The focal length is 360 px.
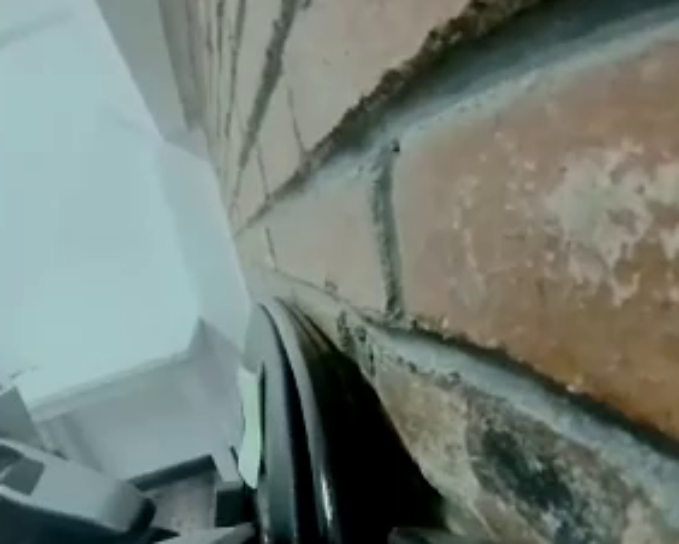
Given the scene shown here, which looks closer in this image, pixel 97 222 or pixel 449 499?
pixel 449 499

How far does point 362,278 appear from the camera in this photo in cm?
13.7

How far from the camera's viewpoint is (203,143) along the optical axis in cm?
121.9

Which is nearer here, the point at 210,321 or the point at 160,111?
the point at 160,111

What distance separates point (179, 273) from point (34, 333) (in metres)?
0.622

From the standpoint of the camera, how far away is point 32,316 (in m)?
1.102

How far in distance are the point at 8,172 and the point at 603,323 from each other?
1.663 metres

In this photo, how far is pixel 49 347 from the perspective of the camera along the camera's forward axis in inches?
44.12

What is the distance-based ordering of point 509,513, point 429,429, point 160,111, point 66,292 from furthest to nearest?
1. point 66,292
2. point 160,111
3. point 429,429
4. point 509,513

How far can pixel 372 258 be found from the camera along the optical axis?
12.8 centimetres

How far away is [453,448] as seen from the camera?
0.282 feet

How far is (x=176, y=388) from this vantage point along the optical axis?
4.257ft

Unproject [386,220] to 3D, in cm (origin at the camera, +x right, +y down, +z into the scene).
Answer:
(1.3, -1.4, 10.2)

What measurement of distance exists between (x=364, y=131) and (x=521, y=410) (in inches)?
3.31

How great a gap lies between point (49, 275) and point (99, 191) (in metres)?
0.360

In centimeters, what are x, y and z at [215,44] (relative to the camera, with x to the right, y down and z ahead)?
(-13.3, -25.9, 37.7)

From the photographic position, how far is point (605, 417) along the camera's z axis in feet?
0.149

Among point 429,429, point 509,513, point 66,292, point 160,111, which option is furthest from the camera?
point 66,292

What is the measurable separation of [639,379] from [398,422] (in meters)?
0.095

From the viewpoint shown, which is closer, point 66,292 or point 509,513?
point 509,513

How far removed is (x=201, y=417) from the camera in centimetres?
133.6

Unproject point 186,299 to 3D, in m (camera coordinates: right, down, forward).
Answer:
(-0.549, 0.087, 1.246)

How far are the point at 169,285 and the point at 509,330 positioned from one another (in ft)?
4.358
